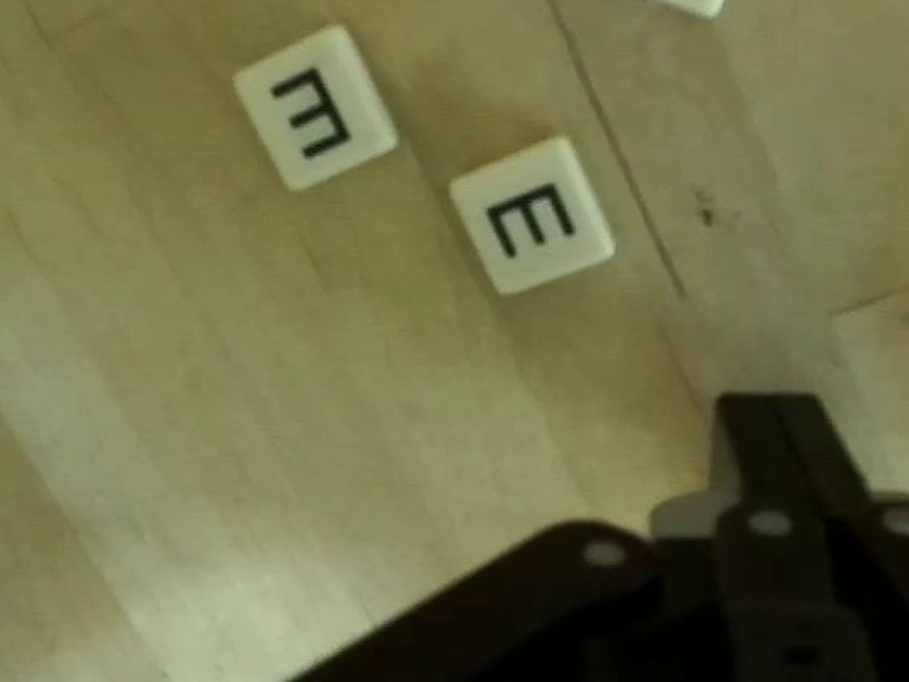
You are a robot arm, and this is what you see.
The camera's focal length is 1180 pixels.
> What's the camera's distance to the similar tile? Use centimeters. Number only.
16.8
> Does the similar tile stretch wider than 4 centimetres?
no
